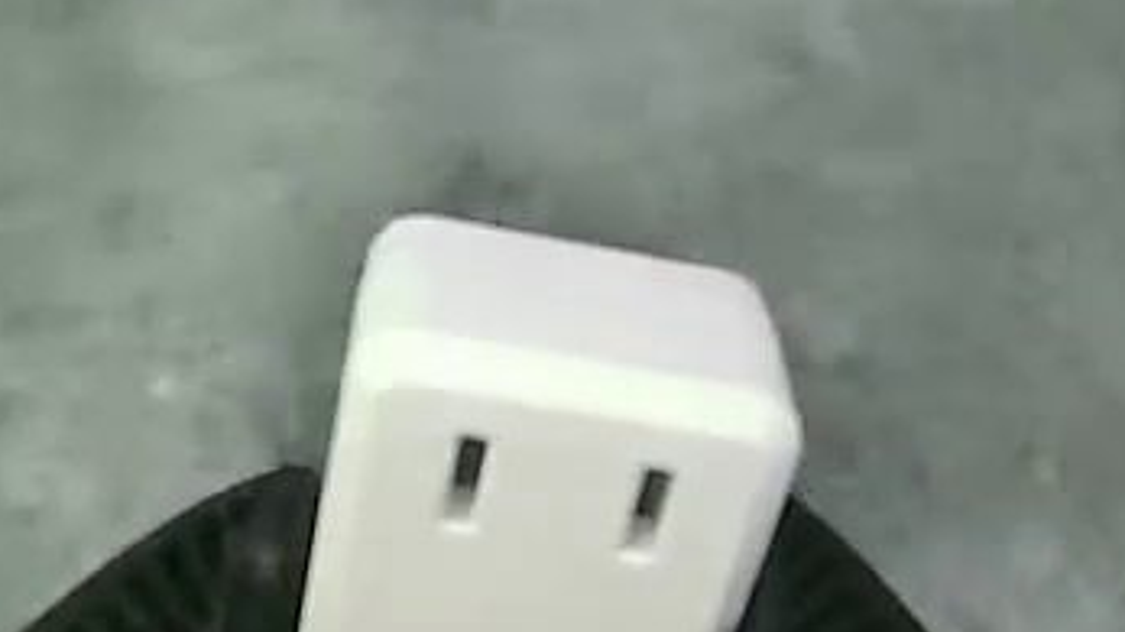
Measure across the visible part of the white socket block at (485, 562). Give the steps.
Real span ≈ 3.2 cm
Endpoints: (314, 531), (742, 609)
Span in pixels = √((742 − 314)² + (609 − 531)²) = 435 px
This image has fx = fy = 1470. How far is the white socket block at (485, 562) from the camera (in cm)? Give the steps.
Distance = focal length × real span / span in pixels = 1470 × 3.2 / 435 = 10.8 cm
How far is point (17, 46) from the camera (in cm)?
13.0
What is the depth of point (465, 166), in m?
0.13
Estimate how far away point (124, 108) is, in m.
0.13
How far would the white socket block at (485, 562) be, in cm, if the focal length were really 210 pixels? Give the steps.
Distance = focal length × real span / span in pixels = 210 × 3.2 / 435 = 1.5 cm
